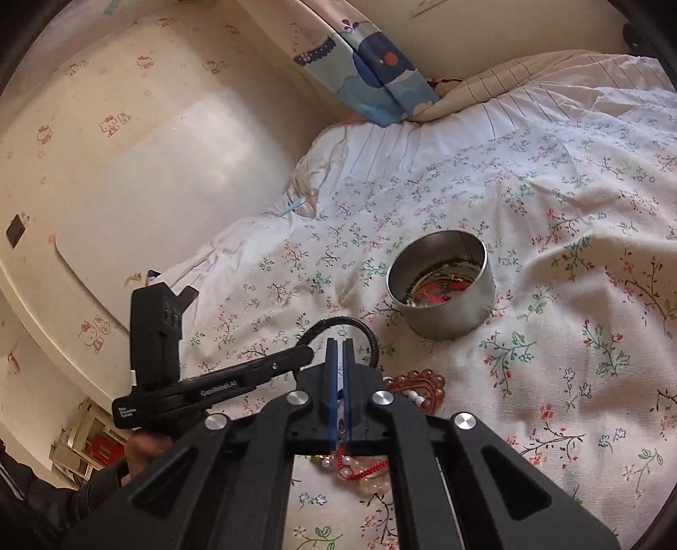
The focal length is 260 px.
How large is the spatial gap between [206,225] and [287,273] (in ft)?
1.627

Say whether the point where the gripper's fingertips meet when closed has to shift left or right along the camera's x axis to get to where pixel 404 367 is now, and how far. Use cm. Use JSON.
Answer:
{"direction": "right", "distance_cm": 5.7}

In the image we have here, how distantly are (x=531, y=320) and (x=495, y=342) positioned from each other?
35 millimetres

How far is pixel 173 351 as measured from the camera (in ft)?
0.589

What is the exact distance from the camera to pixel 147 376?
0.140m

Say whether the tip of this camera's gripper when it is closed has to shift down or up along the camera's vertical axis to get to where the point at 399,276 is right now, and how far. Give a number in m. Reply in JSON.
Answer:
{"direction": "up", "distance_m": 0.044}

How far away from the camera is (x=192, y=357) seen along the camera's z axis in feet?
1.308

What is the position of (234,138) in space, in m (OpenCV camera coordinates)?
(-0.413, -0.572, 0.846)

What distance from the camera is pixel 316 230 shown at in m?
0.586

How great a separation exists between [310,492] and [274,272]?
416 mm

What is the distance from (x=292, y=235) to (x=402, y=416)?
53.7 centimetres

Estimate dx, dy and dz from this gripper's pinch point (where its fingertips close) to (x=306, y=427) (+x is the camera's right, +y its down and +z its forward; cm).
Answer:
(-1.1, 0.7, -5.8)

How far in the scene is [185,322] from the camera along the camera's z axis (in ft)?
1.473

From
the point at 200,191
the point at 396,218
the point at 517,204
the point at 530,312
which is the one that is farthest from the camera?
the point at 200,191

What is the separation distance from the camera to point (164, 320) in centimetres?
16.3

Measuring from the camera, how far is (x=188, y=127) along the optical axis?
0.728m

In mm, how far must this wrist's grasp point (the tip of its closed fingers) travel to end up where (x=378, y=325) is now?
145

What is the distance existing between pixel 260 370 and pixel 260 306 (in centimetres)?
30.0

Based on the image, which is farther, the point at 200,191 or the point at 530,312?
the point at 200,191

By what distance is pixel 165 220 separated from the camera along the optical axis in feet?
2.309

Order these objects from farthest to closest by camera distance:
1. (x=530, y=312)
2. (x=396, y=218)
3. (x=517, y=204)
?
(x=396, y=218) → (x=517, y=204) → (x=530, y=312)

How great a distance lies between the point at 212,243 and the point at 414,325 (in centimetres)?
63.9

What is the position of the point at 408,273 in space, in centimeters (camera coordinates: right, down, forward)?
(7.4, -1.1, 27.2)

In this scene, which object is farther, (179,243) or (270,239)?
(179,243)

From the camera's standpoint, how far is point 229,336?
1.349ft

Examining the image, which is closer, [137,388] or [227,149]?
[137,388]

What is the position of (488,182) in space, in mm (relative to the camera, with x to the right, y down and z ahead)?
(214, -146, 311)
